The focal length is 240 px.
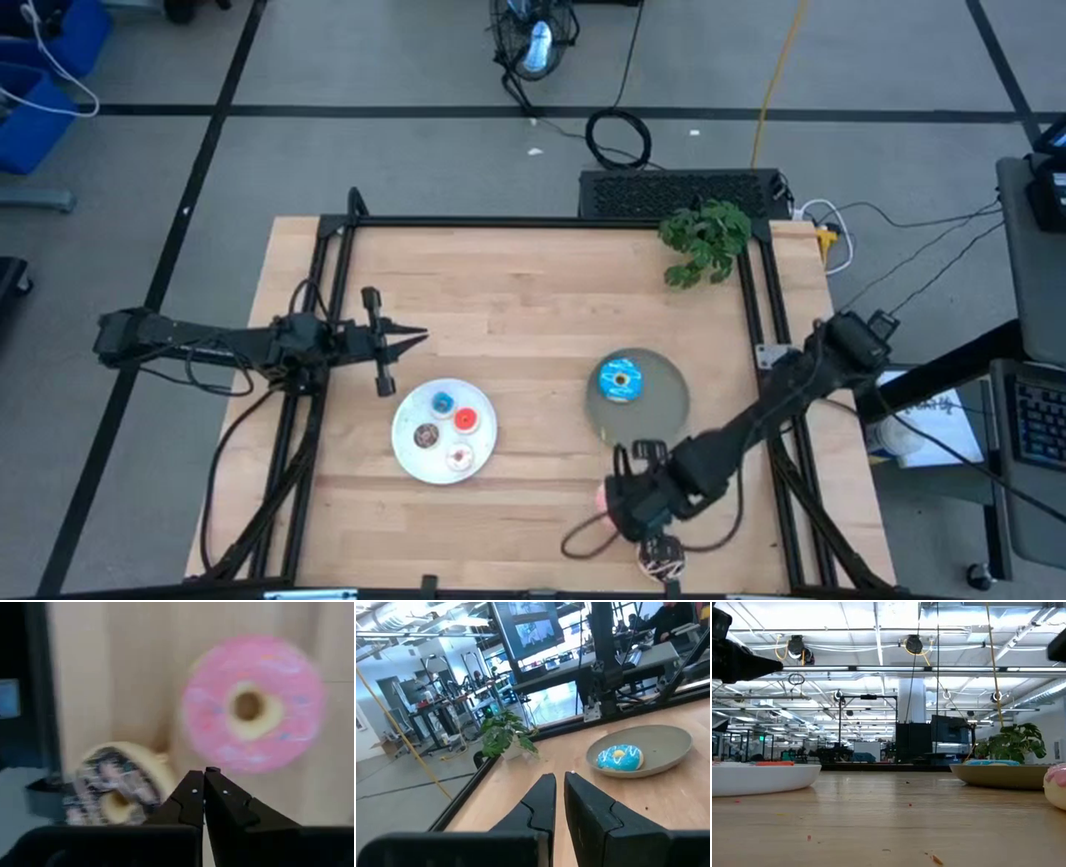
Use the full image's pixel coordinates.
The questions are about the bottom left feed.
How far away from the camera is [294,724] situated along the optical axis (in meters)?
0.149

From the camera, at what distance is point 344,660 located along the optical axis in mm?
153

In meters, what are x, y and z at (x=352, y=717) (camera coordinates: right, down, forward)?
(0.118, -0.011, 0.158)

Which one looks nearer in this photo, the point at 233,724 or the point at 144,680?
the point at 233,724

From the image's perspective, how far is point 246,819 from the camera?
6.1 centimetres

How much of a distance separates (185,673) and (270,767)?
0.294 ft

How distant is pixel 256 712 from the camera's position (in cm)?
15.3

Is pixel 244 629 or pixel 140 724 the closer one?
pixel 244 629

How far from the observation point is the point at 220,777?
92 millimetres

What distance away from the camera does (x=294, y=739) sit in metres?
0.151

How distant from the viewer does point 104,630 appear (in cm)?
18.5

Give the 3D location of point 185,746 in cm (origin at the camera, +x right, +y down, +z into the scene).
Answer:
(0.7, 0.9, 18.7)

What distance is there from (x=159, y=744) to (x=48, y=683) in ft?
0.363

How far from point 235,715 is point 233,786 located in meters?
0.079

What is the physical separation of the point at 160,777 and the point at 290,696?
0.106m

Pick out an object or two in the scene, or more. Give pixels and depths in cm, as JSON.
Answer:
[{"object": "dark brown sprinkled donut", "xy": [116, 794], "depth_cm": 18.7}, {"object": "pink donut", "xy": [252, 705], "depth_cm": 15.3}]

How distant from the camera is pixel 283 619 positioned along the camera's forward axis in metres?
0.156

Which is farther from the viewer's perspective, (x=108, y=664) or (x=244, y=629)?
(x=108, y=664)
